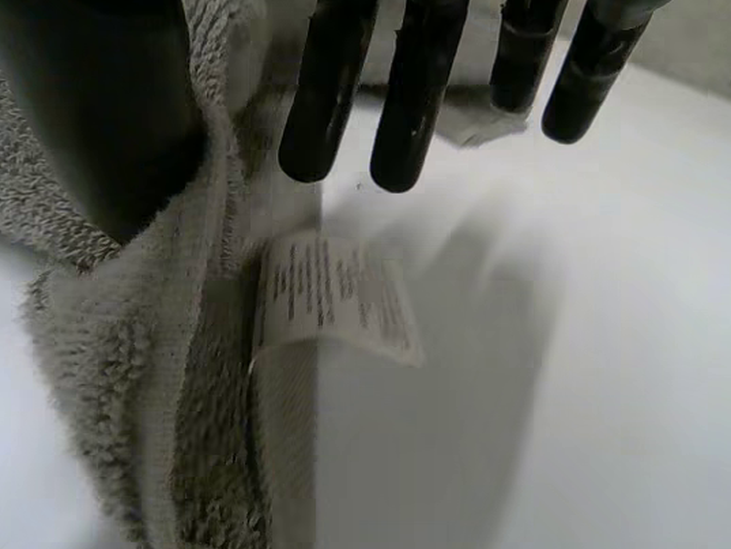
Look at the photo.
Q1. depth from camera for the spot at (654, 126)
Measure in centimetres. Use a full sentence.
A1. The range from the camera to the spot at (654, 126) is 44.4 centimetres.

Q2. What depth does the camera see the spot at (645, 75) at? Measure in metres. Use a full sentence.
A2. The spot at (645, 75) appears at a camera distance of 0.552 metres.

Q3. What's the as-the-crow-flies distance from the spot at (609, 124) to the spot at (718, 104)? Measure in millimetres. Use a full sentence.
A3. As the crow flies, the spot at (609, 124) to the spot at (718, 104) is 198 millimetres.

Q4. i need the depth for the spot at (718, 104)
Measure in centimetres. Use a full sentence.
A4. The spot at (718, 104) sits 53.2 centimetres from the camera.

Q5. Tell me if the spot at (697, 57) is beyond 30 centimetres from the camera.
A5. Yep

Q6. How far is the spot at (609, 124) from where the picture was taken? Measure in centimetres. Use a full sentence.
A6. The spot at (609, 124) has a depth from the camera of 42.4 centimetres.

